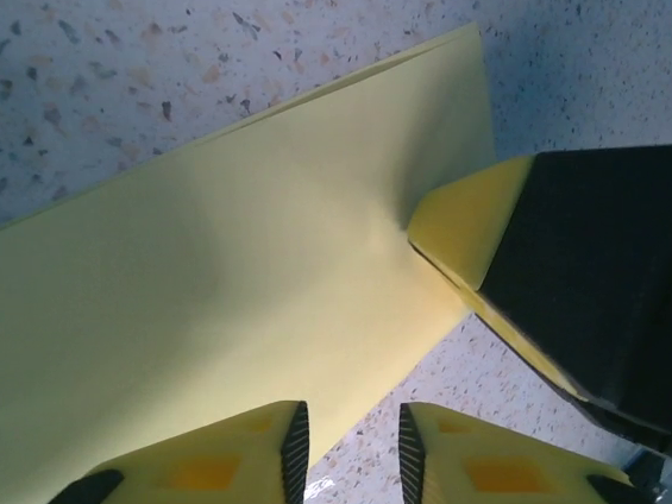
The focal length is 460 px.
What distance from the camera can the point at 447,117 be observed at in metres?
0.15

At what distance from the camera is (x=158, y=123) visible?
0.307 feet

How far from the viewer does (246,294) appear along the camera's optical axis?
114mm

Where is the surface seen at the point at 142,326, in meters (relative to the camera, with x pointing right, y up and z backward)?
(-0.041, -0.016, -0.099)

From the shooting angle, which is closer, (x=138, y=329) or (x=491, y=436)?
(x=491, y=436)

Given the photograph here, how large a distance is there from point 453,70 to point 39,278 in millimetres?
125

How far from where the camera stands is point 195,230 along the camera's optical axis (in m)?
0.10

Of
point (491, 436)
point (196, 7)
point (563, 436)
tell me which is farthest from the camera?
point (563, 436)

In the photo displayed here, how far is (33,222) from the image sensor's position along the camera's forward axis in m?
0.08

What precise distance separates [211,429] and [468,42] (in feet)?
0.44

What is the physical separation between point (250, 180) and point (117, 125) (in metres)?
0.03

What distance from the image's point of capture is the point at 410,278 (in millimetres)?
151

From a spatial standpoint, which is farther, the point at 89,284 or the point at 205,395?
the point at 205,395

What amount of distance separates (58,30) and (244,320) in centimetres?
7.0

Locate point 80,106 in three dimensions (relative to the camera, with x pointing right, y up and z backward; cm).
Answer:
(-4.6, 2.6, -8.5)

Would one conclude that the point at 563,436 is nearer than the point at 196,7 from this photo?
No

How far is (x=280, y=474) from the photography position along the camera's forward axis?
0.07 metres

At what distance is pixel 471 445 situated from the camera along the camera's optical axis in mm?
70

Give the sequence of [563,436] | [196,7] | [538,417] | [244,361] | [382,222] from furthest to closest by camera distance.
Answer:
[563,436], [538,417], [382,222], [244,361], [196,7]

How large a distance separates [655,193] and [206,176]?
0.314 feet

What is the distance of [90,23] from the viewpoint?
83 mm

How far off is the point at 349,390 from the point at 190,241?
0.231 feet

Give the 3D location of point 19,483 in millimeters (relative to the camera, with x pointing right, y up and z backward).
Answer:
(-62, -45, -91)
